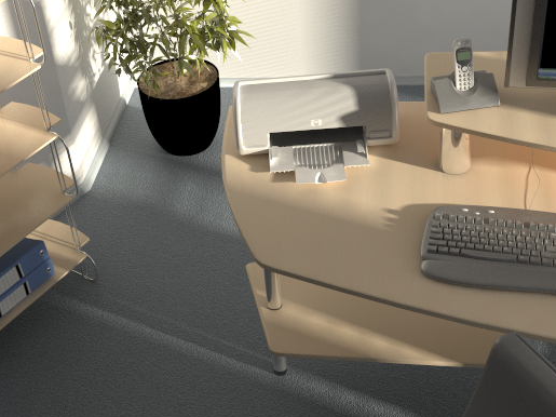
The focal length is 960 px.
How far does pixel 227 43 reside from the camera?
372cm

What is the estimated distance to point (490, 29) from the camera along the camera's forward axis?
4057mm

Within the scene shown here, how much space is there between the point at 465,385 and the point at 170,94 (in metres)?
1.61

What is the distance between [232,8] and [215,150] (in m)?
0.65

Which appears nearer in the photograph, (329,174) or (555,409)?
(555,409)

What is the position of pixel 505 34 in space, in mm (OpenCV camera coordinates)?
(936, -721, 4062)

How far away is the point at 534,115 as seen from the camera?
2.39 metres

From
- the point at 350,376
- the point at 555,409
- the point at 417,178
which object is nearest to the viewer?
the point at 555,409

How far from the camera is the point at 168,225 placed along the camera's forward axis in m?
3.57

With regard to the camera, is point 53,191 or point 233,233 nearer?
point 53,191

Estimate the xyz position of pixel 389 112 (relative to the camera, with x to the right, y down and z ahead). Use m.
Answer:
(0.29, -0.25, 2.54)

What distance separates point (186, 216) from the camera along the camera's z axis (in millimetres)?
3600

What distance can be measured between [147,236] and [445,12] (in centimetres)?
157

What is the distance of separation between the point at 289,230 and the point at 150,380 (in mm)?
889

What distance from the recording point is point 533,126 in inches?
92.4

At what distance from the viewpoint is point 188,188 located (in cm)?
374

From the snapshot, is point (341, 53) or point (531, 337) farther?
point (341, 53)

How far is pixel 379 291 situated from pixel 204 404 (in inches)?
36.7

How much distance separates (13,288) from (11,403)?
1.20 ft

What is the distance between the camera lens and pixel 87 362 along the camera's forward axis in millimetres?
3037

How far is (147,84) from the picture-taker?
3719mm

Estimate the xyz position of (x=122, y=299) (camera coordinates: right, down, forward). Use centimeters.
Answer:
(-53, 31, 326)

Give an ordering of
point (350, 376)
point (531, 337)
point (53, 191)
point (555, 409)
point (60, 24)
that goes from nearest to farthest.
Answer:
1. point (555, 409)
2. point (531, 337)
3. point (350, 376)
4. point (53, 191)
5. point (60, 24)
